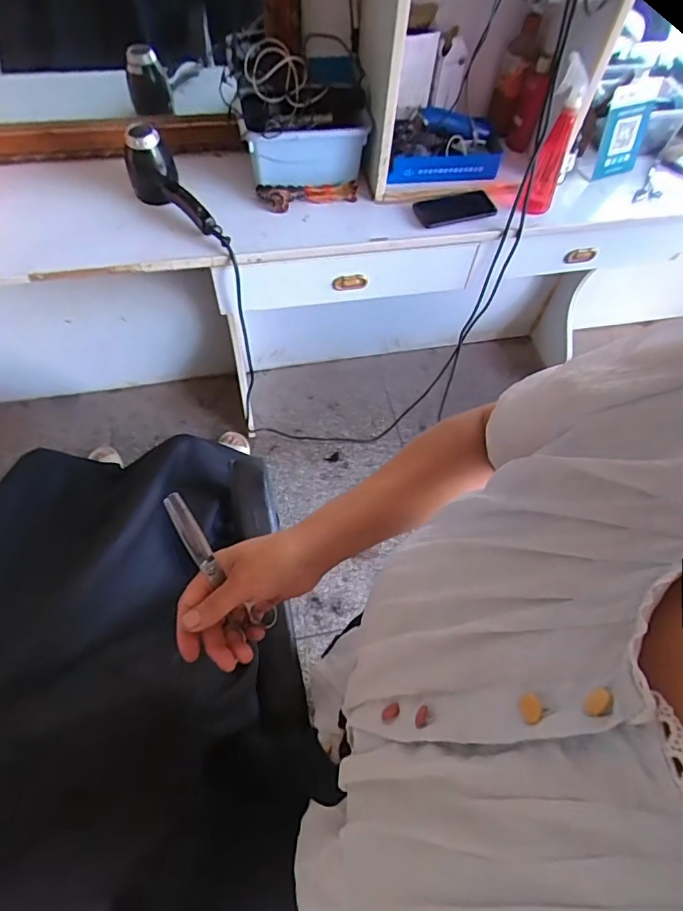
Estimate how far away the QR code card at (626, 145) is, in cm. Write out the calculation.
Edge pixels: (652, 101), (591, 180)
True size: about 21.7 cm
Size in pixels = sqrt((652 - 591)^2 + (180 - 101)^2) = 100 px
Focal length: about 500 px
Distance = focal length * true size / size in pixels = 500 * 21.7 / 100 = 108.5 cm
